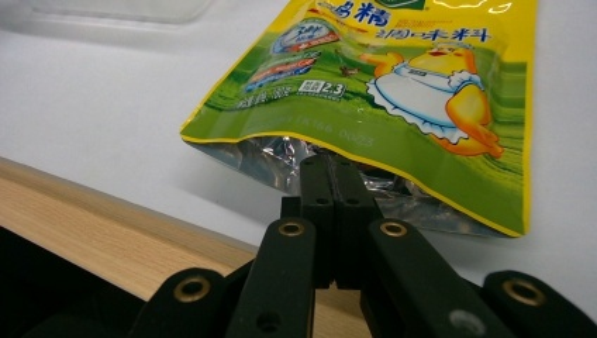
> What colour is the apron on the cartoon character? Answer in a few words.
White with blue trim.
> Measure the straight-line distance from the point at <231, 244> to the pouch at pixel <394, 92>.
104 millimeters
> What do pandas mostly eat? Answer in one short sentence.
Pandas mostly eat bamboo.
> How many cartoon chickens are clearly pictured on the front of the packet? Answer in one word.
One
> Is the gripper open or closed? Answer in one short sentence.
The gripper is closed.
> Which sits further from the lens, the point at <106, 166> or the point at <189, 245>?
the point at <106, 166>
